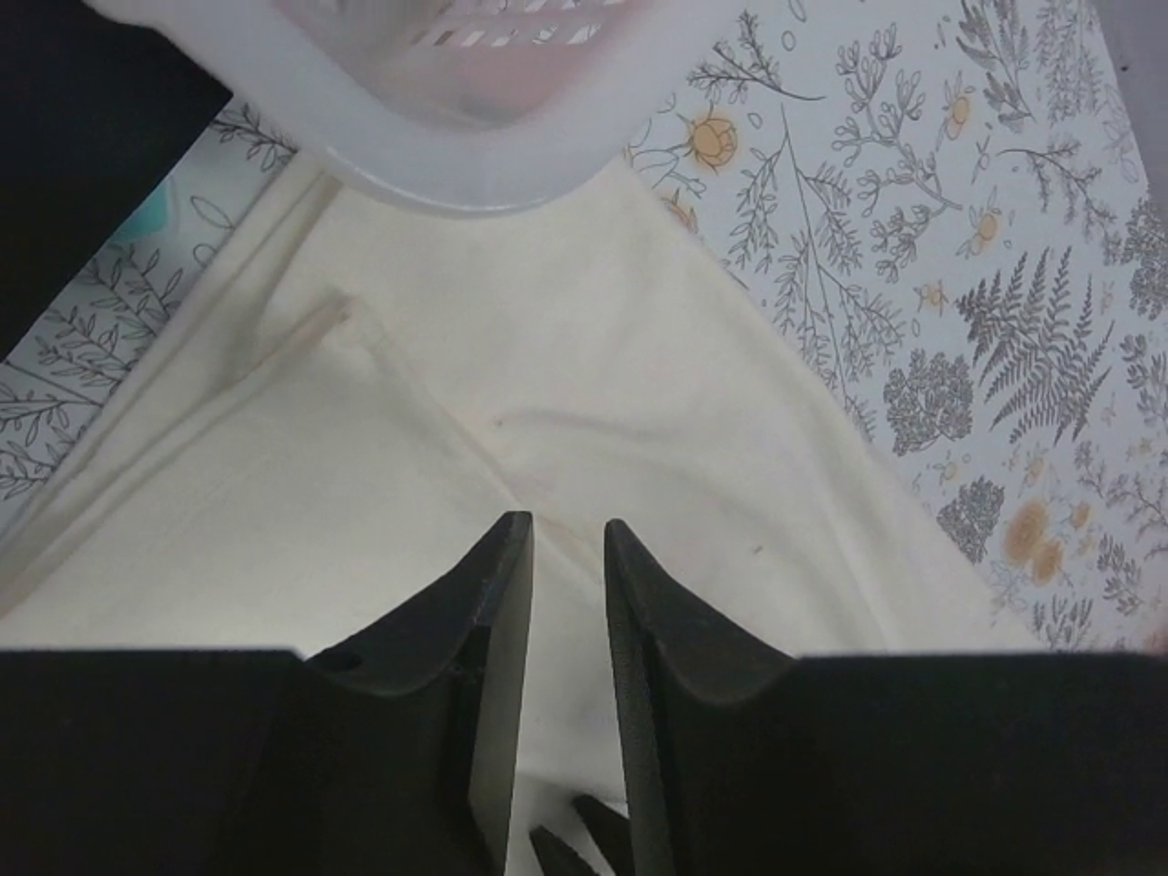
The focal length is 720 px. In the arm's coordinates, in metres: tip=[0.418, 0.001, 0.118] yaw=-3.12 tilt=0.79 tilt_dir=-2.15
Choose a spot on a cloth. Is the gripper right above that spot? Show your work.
Cloth: pixel (384, 378)
Spot straight below the gripper: (418, 434)
Error right in the image ≈ -0.010 m
Error up in the image ≈ 0.019 m
Image right, in the arm's axes = (cos(yaw), sin(yaw)) = (cos(-3.12), sin(-3.12)) = (-1.000, -0.022)
Image up, in the arm's axes = (-sin(yaw), cos(yaw)) = (0.022, -1.000)
Move = error right · image right + error up · image up = -0.010 · (-1.000, -0.022) + 0.019 · (0.022, -1.000) = (0.010, -0.019) m
New position = tip + move = (0.418, 0.001) + (0.010, -0.019) = (0.428, -0.018) m
Length of the move = √(0.010² + (-0.019)²) = 0.021 m
Lined up (within 0.02 m)? 0.021 ≥ 0.02, so no
